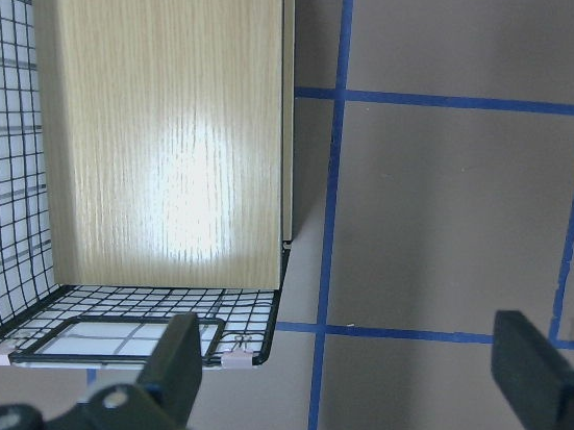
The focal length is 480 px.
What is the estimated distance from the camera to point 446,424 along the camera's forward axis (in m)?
0.498

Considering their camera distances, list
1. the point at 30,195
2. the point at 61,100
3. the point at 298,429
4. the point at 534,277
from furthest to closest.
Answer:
the point at 298,429
the point at 534,277
the point at 30,195
the point at 61,100

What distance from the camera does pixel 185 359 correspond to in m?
0.129

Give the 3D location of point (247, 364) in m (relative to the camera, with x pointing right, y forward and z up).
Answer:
(-0.027, 0.336, -0.104)

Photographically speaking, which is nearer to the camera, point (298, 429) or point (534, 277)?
point (534, 277)

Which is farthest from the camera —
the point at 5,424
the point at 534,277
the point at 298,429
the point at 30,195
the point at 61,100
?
the point at 298,429

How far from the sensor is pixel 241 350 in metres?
0.344

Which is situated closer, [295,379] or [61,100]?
[61,100]

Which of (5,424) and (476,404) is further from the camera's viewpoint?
(476,404)

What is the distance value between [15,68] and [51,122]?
0.189ft

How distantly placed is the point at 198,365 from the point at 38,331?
0.302 m

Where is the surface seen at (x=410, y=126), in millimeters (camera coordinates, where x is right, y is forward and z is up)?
(120, 459, 86)

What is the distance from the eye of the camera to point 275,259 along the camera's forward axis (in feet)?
1.418

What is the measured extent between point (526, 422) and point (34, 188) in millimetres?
443

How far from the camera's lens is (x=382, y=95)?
457 mm

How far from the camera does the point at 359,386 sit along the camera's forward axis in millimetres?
500

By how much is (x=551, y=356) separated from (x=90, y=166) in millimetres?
389

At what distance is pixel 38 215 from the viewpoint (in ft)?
1.472

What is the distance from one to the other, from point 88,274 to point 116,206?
0.221 feet

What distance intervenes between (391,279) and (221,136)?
0.721 ft

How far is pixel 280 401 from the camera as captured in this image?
19.99 inches

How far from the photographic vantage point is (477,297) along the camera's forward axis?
47.9cm

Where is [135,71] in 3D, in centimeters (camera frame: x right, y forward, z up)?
(-12.4, 40.1, 11.9)
